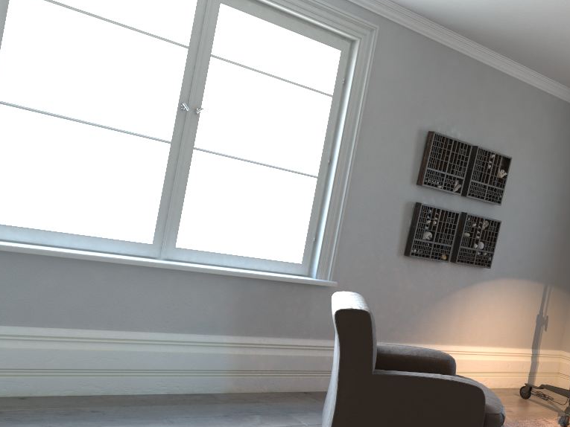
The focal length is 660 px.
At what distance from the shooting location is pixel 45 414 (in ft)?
10.4

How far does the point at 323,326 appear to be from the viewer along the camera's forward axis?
15.1 feet

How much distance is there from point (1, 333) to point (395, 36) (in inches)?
127

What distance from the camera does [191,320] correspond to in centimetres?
397

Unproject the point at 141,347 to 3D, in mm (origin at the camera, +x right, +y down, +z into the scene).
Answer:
(-823, 765, 3758)

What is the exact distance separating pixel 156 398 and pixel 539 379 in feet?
13.2

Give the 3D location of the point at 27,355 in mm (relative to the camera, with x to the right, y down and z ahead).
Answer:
(-1320, 732, 3356)

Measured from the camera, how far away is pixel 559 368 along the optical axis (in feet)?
21.2

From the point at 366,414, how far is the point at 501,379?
321 cm

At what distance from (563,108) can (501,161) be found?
3.35 ft

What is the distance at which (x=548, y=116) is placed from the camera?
5948 mm

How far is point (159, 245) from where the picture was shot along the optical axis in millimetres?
3824

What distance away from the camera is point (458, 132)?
5244 millimetres

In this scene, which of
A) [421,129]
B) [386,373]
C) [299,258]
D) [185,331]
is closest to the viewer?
[386,373]

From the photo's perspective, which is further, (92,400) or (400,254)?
(400,254)

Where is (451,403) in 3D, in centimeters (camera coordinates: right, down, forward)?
(78, 89, 310)

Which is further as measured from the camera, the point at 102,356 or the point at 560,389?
the point at 560,389

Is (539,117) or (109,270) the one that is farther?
(539,117)

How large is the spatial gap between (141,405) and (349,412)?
118 centimetres

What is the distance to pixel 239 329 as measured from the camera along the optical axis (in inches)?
165

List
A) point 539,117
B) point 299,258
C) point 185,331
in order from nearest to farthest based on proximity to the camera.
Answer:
point 185,331
point 299,258
point 539,117

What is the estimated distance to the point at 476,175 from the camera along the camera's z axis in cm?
534

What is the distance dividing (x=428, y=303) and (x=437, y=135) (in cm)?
133
